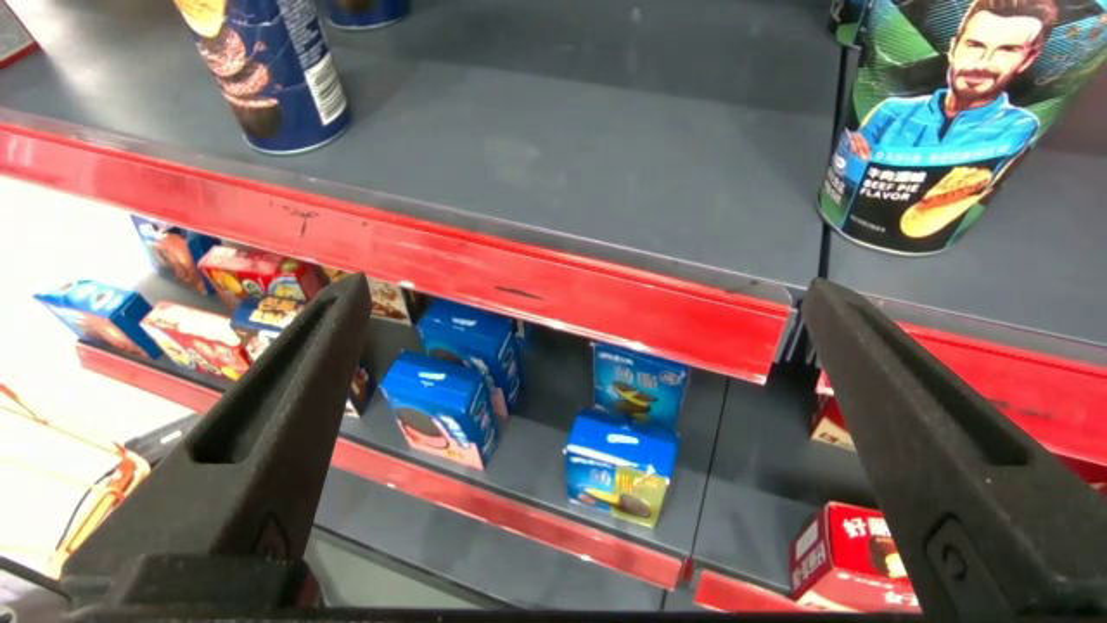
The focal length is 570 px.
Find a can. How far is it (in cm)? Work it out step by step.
Location: (260, 35)
Edge pixels: (220, 86), (322, 36)
Apparent size = √((322 − 220)² + (86 − 36)²) = 114 px
True size ≈ 6.1 cm
Depth = focal length × true size / apparent size = 570 × 6.1 / 114 = 30.5 cm
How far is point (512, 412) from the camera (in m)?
0.637
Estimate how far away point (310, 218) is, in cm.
31.8
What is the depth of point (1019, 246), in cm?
25.0
